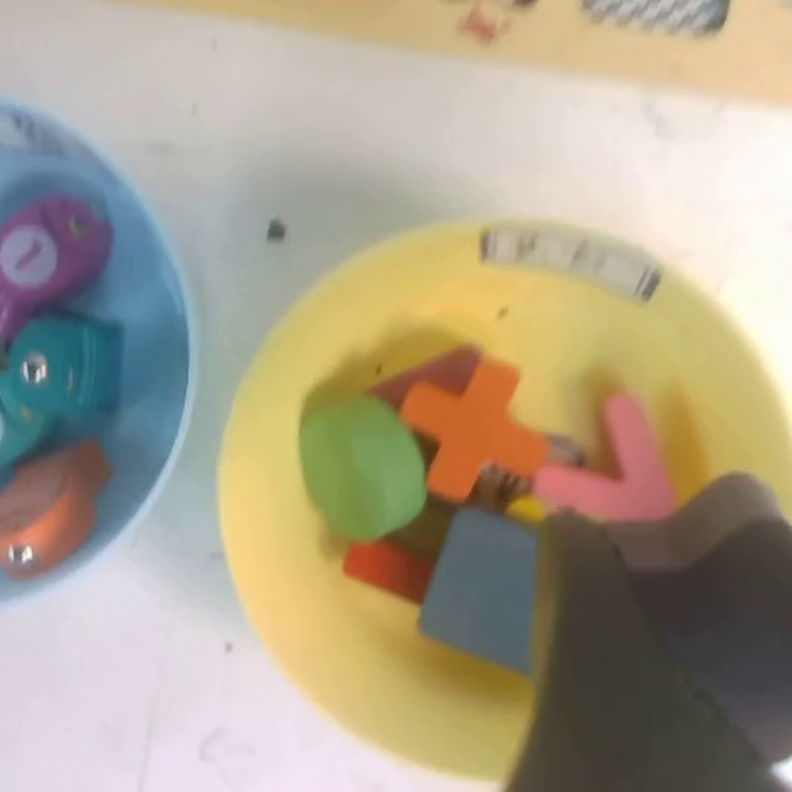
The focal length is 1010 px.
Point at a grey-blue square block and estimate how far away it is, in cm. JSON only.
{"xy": [481, 592], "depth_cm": 22.7}
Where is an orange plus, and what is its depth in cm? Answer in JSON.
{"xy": [471, 426], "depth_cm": 23.4}
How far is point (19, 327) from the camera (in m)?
0.26
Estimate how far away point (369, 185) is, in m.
0.26
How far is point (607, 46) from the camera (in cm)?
24.9
